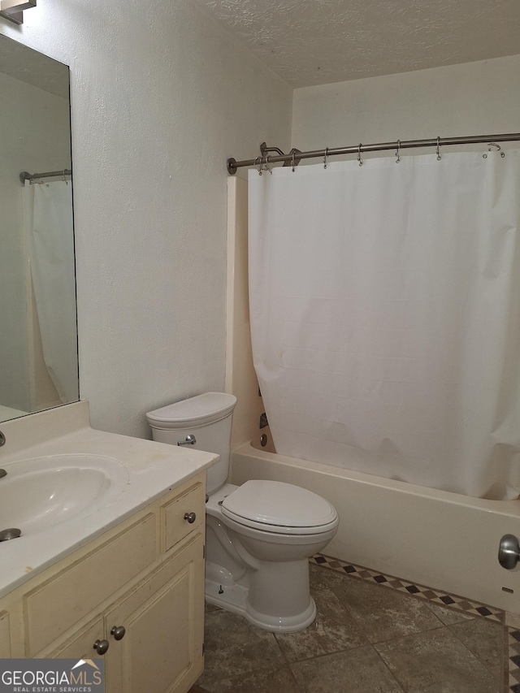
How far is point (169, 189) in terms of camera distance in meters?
1.82

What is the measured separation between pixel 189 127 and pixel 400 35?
104cm

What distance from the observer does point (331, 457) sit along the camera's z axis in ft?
7.41

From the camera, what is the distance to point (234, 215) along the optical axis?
2232 millimetres

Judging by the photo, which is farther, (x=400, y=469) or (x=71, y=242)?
(x=400, y=469)

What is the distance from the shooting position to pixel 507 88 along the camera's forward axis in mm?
2273

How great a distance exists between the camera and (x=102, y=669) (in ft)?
3.29

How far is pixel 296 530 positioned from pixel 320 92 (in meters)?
2.31

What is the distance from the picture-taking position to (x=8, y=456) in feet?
4.20

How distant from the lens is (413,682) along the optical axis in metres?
1.53

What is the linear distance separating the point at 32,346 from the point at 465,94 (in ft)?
7.58

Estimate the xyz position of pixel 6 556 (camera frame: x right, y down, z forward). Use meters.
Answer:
(-0.45, 0.37, 0.85)

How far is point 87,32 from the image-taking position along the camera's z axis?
1.42 metres

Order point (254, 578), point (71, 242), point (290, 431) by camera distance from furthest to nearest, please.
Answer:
point (290, 431), point (254, 578), point (71, 242)

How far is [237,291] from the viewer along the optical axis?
91.2 inches

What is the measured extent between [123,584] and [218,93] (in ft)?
6.30

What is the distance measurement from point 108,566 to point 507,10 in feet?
7.80

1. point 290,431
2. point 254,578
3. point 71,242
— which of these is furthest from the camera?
point 290,431

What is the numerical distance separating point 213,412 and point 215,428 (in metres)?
0.09

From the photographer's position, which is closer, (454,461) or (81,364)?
(81,364)

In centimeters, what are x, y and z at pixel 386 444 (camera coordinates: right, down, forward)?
(56, 44, 212)

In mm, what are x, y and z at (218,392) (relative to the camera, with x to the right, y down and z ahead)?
(-185, 208, 2145)
